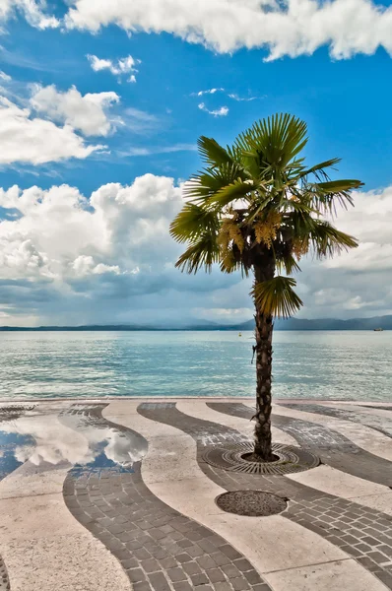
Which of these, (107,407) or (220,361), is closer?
(107,407)

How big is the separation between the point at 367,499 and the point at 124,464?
4046mm

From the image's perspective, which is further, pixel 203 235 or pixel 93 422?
pixel 93 422

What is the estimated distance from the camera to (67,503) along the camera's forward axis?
5988 millimetres

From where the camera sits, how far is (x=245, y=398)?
51.5ft

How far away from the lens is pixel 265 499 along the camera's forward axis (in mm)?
6102

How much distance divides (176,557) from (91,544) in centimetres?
104

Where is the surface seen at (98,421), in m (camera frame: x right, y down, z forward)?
(-2.61, 3.34, 11.45)

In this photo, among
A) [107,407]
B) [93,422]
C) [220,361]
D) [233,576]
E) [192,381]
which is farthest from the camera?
[220,361]

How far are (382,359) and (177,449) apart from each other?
69020 mm

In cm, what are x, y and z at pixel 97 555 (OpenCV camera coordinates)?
(-106, 277, 459)

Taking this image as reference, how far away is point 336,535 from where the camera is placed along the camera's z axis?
498cm

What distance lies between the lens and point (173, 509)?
5.77 m

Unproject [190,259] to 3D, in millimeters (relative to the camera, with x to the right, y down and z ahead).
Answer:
(-110, -733, 8758)

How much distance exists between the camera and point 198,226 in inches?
321

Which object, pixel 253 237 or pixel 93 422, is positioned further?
pixel 93 422

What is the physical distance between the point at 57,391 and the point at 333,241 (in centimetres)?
2636

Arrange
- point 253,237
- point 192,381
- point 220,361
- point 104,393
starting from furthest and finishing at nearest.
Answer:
1. point 220,361
2. point 192,381
3. point 104,393
4. point 253,237

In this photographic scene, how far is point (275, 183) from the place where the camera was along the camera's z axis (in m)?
7.23

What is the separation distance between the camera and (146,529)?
5141 mm

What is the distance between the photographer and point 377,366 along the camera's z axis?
5519 centimetres

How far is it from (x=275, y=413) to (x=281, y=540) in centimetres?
795

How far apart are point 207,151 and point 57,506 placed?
626 cm
